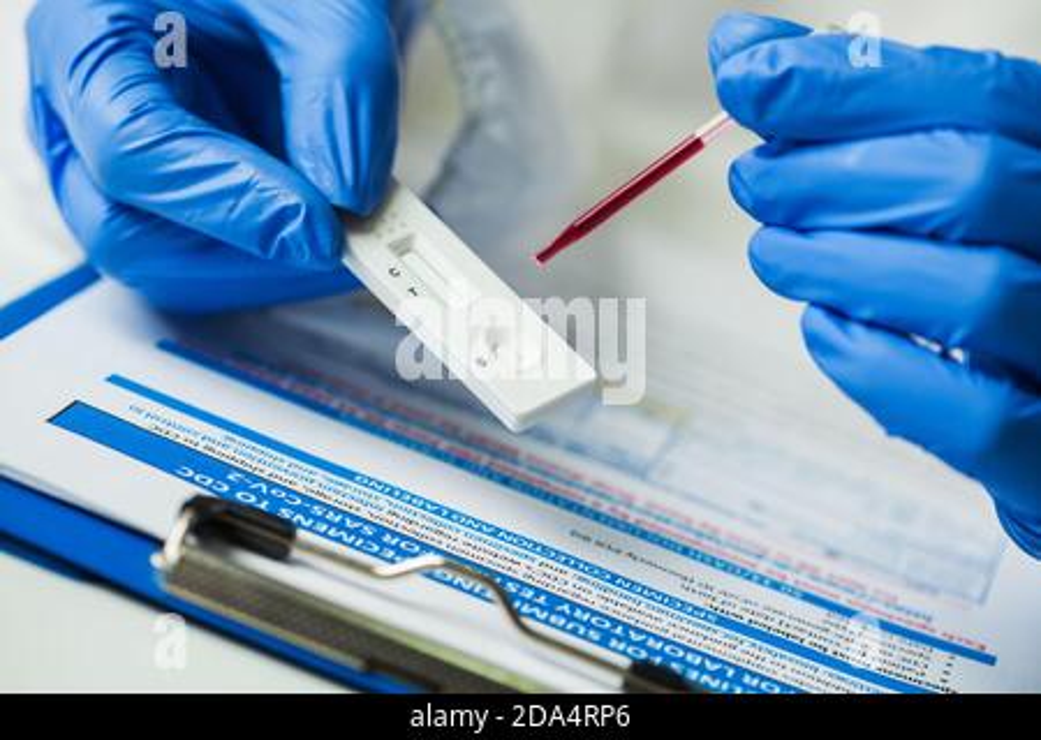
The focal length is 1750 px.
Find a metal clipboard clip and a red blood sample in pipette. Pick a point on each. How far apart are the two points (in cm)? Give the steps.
Metal clipboard clip: pixel (343, 625), depth ≈ 32.2 cm
Red blood sample in pipette: pixel (635, 188), depth ≈ 36.2 cm
Difference in the image plane ≈ 10.1 cm
Depth difference = 36.2 - 32.2 = 4.0 cm
Total distance = √(difference in the image plane² + depth difference²) = √(10.1² + 4.0²) = 10.9 cm
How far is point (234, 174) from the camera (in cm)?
36.8
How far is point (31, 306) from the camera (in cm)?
40.0
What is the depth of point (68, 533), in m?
0.341
